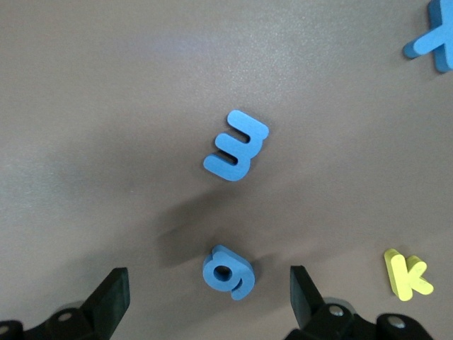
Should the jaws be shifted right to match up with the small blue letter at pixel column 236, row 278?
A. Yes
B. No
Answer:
A
